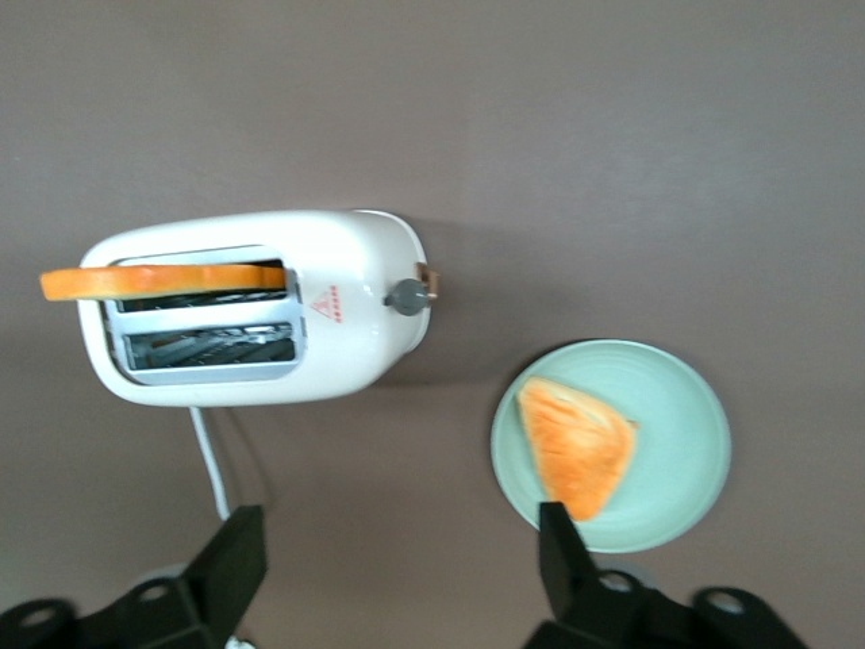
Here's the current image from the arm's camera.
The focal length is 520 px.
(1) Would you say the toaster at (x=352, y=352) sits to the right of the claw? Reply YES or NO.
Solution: NO
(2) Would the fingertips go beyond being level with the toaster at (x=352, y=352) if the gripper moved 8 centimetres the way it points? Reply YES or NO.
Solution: NO
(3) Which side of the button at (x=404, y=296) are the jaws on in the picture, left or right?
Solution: right
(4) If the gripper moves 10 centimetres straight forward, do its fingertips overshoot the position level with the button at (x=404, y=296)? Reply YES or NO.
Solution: NO
